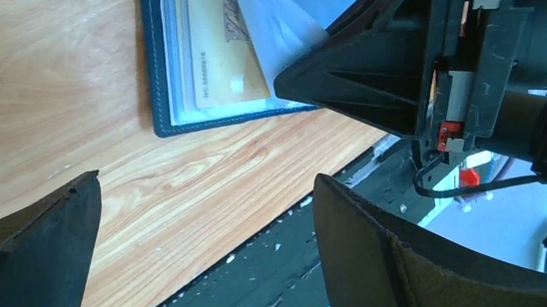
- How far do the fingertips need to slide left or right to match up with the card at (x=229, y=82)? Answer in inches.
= right by 0.5
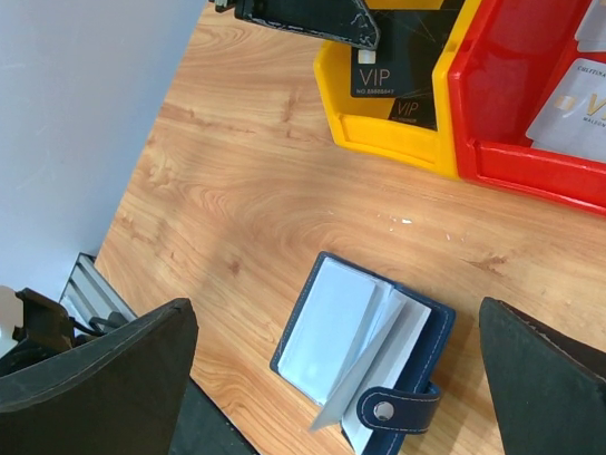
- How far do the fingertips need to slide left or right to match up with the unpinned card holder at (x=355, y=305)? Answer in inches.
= right by 0.8
